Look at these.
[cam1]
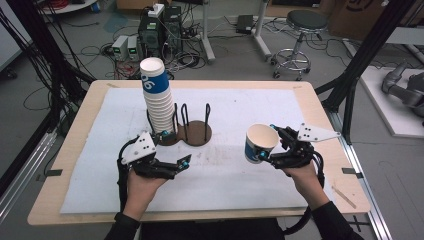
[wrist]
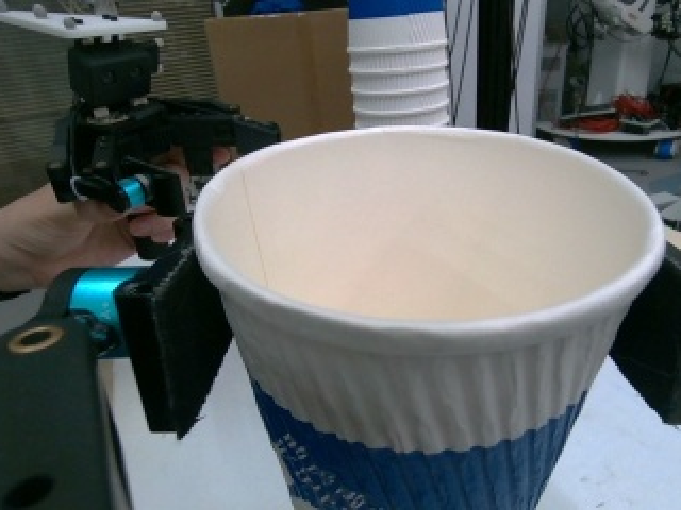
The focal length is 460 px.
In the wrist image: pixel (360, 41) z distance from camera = 34.2 cm
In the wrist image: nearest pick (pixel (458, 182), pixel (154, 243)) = Pixel (458, 182)
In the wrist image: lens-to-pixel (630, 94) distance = 264.7 cm
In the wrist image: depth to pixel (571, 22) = 281.3 cm
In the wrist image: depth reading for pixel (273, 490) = 25.9 cm
